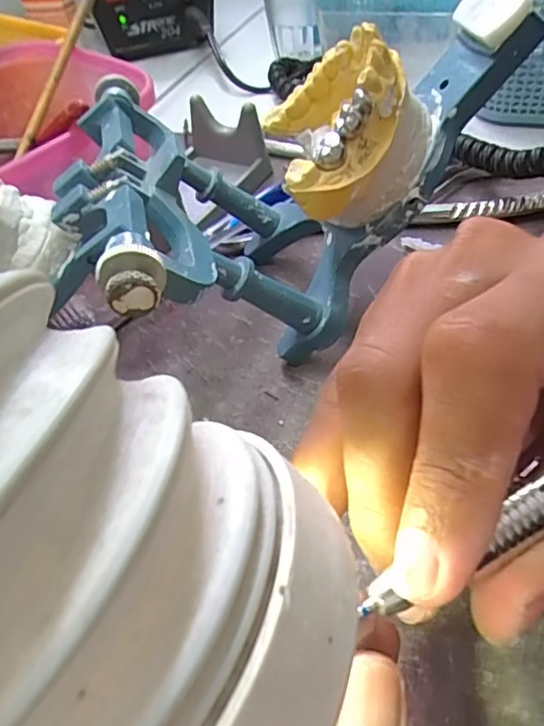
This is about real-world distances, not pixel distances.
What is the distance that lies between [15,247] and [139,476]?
0.17 m

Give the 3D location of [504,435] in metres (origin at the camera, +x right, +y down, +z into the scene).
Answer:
(0.039, 0.012, 0.096)

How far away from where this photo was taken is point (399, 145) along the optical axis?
20.1cm

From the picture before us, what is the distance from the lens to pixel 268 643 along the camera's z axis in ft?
0.20

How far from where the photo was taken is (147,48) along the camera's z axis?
52.2 centimetres

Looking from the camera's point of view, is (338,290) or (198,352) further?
(198,352)

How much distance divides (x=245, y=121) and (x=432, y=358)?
0.27 metres

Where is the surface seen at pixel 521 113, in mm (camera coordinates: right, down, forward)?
(159, -158, 366)

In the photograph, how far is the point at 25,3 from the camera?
0.48 meters

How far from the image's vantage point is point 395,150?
200 mm

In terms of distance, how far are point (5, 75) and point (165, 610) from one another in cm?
37.2

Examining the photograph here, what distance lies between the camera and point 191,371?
0.24m

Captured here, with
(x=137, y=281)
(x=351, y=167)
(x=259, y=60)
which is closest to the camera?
(x=137, y=281)

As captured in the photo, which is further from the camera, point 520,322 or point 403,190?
point 403,190

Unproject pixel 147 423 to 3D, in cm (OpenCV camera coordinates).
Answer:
(-1.4, 0.7, 6.7)

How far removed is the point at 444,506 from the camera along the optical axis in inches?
3.87

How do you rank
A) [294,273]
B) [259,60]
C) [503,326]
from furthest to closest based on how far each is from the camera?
[259,60] → [294,273] → [503,326]

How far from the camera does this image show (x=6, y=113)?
13.98 inches

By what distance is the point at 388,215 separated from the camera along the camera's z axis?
8.49 inches

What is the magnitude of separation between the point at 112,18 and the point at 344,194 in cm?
41.4

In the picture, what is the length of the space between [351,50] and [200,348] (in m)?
0.13
